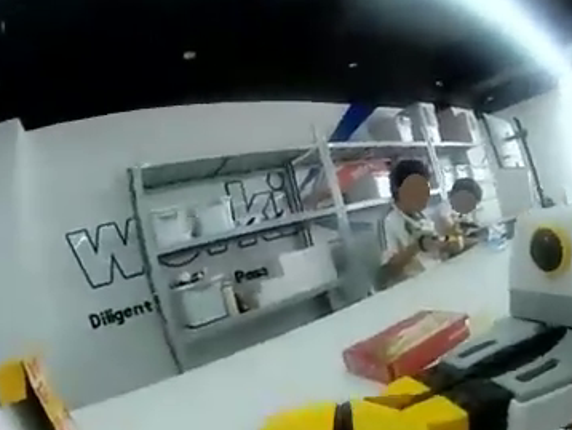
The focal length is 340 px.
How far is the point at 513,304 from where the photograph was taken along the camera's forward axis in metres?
0.152

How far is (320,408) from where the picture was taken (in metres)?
0.097

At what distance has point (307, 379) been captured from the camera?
0.659 metres

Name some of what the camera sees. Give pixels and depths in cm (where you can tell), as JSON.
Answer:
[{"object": "white table", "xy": [205, 426], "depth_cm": 54.6}, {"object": "red box", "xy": [406, 344], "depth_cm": 56.1}, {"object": "yellow carton", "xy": [43, 426]}]

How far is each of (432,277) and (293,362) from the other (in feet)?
2.734

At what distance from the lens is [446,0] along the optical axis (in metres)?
2.285

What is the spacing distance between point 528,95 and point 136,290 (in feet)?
17.717

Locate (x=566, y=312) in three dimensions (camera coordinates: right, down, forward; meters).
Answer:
(0.131, 0.045, 0.114)

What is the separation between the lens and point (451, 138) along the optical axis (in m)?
4.206

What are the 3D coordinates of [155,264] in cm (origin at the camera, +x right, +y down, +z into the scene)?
(-83.0, 28.9, 200.3)

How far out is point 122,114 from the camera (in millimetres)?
2692

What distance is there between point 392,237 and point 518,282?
66.99 inches

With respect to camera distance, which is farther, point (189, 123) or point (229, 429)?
point (189, 123)

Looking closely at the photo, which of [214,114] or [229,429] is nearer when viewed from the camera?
[229,429]

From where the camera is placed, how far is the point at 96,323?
223.5 cm

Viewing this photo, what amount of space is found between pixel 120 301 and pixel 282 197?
5.822 feet

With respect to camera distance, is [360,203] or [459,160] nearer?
[360,203]

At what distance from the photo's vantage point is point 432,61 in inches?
131.67
